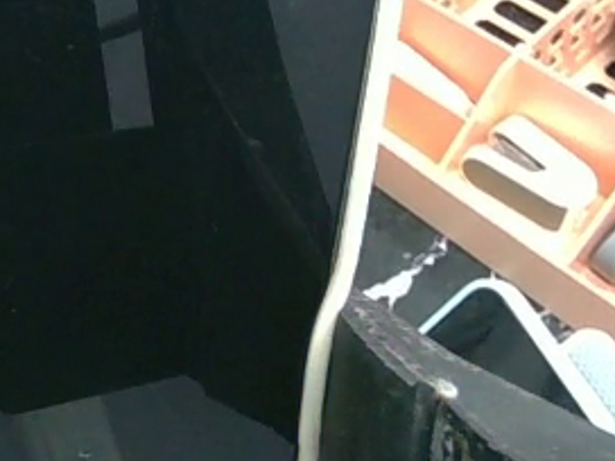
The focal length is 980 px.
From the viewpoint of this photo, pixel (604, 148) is 53.0 cm away.
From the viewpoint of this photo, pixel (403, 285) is 55.9 cm away.
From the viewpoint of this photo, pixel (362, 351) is 11.9 cm away.
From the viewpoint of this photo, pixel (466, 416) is 9.6 cm away.
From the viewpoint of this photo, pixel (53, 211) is 11.0 cm away.
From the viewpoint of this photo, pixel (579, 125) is 53.6 cm away.
